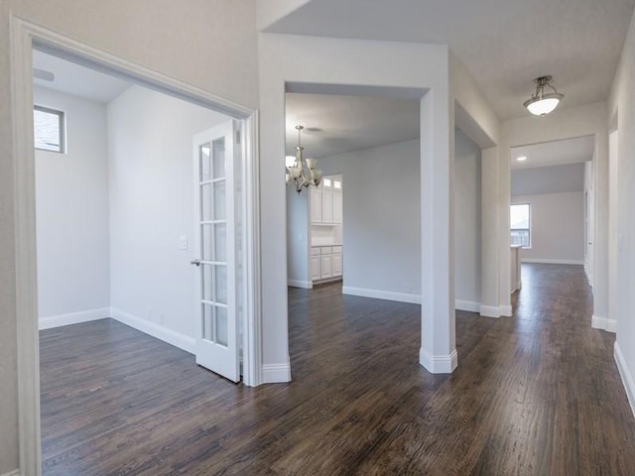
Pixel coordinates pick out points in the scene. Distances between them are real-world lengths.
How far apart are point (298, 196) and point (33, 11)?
605 centimetres

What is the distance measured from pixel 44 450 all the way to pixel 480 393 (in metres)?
2.85

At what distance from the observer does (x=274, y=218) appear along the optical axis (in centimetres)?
267

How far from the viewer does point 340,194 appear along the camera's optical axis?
28.5ft

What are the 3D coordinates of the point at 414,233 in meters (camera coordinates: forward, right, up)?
(5.58, 1.63, 0.08)

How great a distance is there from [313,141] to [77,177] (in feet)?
11.3

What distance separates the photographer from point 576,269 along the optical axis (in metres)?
10.0

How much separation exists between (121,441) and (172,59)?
7.68 ft

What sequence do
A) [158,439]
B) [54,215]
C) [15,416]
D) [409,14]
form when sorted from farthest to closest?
[54,215] → [409,14] → [158,439] → [15,416]

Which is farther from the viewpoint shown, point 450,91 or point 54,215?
point 54,215

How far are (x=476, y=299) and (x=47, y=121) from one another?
6.40 metres

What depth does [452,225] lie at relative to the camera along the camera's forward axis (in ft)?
9.66

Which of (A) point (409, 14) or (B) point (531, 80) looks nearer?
(A) point (409, 14)

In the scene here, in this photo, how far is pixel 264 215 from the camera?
2645mm

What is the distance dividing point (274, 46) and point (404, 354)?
3.01m

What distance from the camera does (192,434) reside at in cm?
202

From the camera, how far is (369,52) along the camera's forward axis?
2.77 m

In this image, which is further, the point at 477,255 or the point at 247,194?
the point at 477,255

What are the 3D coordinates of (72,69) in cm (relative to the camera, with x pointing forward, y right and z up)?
(378, -279, 192)

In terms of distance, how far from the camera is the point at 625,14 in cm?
243

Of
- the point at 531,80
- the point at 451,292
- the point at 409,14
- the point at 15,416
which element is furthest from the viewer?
the point at 531,80

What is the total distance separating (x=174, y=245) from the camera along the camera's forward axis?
357 cm

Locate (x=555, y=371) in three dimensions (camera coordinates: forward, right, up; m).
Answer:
(2.87, 2.06, -1.16)
